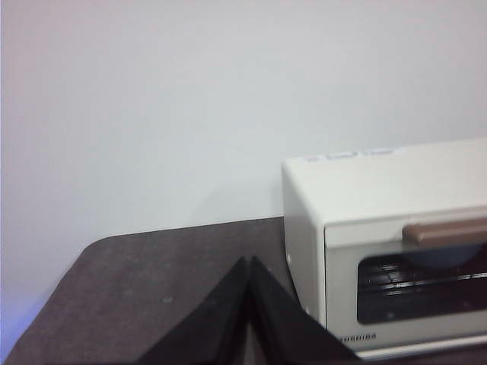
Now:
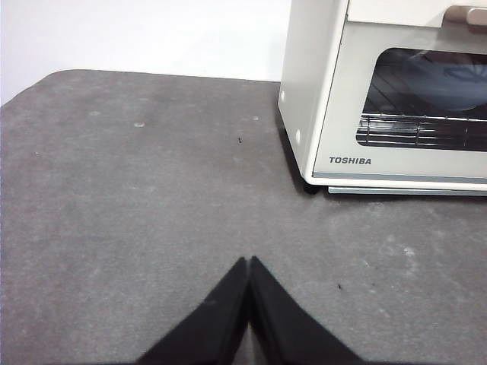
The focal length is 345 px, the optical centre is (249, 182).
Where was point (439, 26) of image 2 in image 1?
[401, 238]
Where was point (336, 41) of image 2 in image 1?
[322, 260]
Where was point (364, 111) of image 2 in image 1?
[359, 300]
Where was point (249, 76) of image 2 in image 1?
[257, 216]
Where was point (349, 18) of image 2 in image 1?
[328, 247]
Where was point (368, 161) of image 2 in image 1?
[373, 335]
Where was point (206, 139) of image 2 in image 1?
hidden
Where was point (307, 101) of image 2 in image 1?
[310, 288]
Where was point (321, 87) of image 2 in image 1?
[318, 290]
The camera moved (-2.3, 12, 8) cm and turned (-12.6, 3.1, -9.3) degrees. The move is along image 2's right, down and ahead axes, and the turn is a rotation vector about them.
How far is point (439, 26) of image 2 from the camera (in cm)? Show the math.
In image 1: (401, 238)
Lens distortion: small
With the camera's turn undone = (401, 238) rotated by (12.6, -3.1, 9.3) degrees = (372, 183)
Shift in y = 183 - 26 = 157 px
Pixels from centre = 183 - 182 = 1 px
Depth = (focal length * move down - pixels from centre * move ahead) / shift = (345 * 12 - 1 * 8) / 157 = (4140 - 8) / 157 = 4132 / 157 = 26.3 cm
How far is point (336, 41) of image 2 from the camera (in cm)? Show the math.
In image 1: (322, 260)
Lens distortion: small
With the camera's turn undone = (322, 260) rotated by (12.6, -3.1, 9.3) degrees = (294, 192)
Shift in y = 192 - 41 = 151 px
Pixels from centre = 192 - 182 = 10 px
Depth = (focal length * move down - pixels from centre * move ahead) / shift = (345 * 12 - 10 * 8) / 151 = (4140 - 80) / 151 = 4060 / 151 = 26.9 cm
